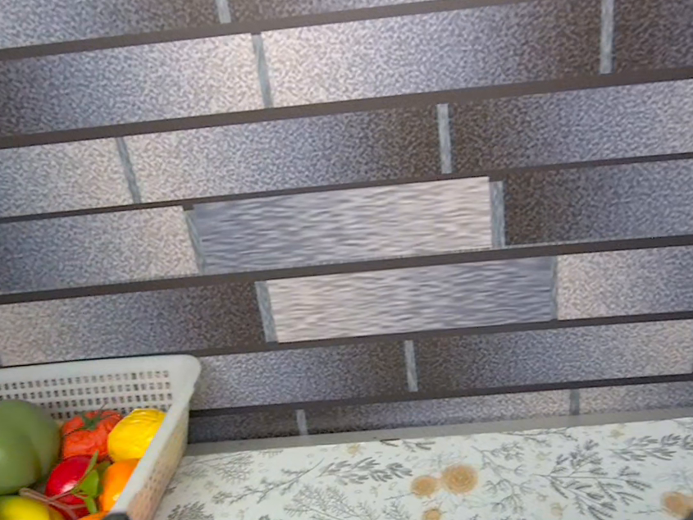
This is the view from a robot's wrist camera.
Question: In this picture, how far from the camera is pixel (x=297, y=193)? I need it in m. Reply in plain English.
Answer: The camera sees pixel (x=297, y=193) at a depth of 0.634 meters.

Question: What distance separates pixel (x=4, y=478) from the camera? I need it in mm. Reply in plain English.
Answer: The range from the camera to pixel (x=4, y=478) is 625 millimeters.

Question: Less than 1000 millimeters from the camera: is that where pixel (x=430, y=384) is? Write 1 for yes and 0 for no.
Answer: 1

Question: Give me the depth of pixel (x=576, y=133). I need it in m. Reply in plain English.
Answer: In this image, the depth of pixel (x=576, y=133) is roughly 0.568 meters.

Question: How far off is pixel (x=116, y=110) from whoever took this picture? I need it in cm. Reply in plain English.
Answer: The range from the camera to pixel (x=116, y=110) is 61.7 centimeters.

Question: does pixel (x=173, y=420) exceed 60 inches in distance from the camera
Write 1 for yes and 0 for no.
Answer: 0

